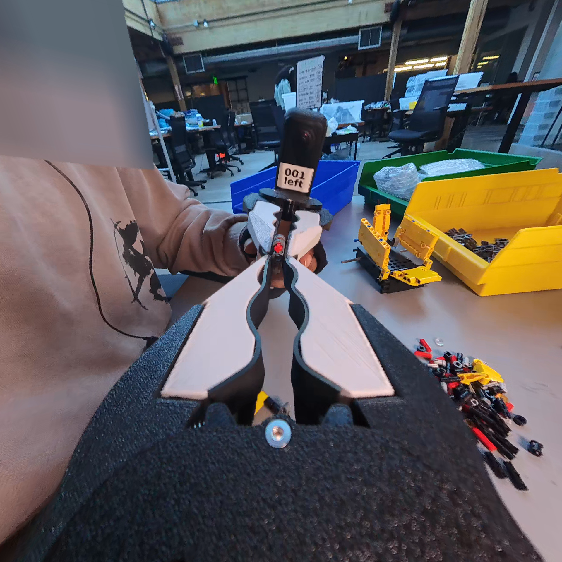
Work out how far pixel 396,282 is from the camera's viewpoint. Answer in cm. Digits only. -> 32.8
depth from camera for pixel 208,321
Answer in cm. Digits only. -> 8.6
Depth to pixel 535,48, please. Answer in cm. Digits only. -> 422.8
